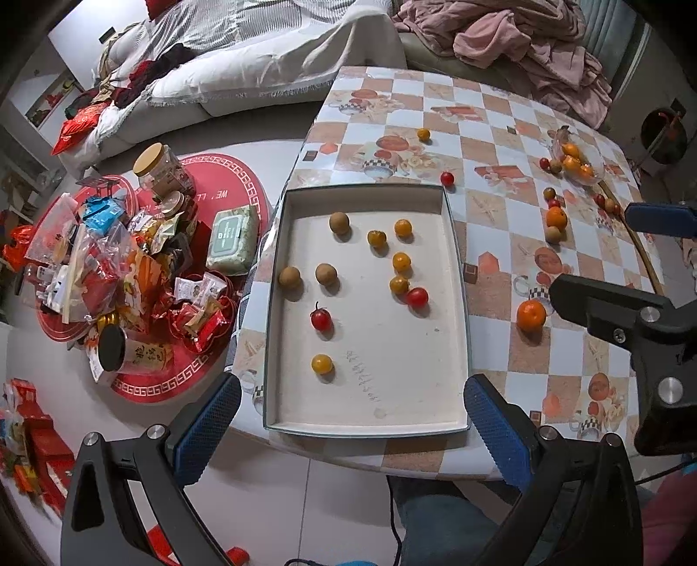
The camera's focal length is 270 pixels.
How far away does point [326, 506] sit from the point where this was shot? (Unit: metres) 0.688 metres
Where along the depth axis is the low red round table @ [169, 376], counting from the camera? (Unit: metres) 0.500 metres
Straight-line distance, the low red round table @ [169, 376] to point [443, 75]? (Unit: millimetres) 935 millimetres
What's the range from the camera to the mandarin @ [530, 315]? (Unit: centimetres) 26.0 centimetres
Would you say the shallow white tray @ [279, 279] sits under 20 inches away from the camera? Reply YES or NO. YES
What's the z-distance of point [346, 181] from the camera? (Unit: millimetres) 362 millimetres
